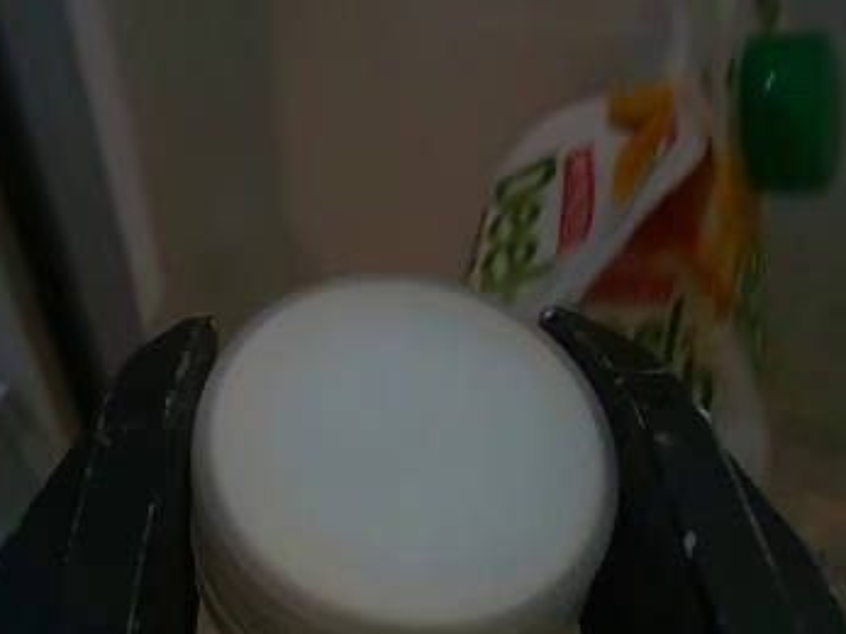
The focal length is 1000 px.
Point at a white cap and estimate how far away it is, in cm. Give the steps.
Pixel: (403, 471)
Edge pixels: (196, 499), (615, 499)
Size in pixels = 615 − 196 = 419 px
Real size ≈ 3.4 cm
Depth = focal length × real size / size in pixels = 1000 × 3.4 / 419 = 8.1 cm
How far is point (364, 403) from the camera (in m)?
0.084
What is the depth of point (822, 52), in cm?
17.2
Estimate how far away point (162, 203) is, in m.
0.291
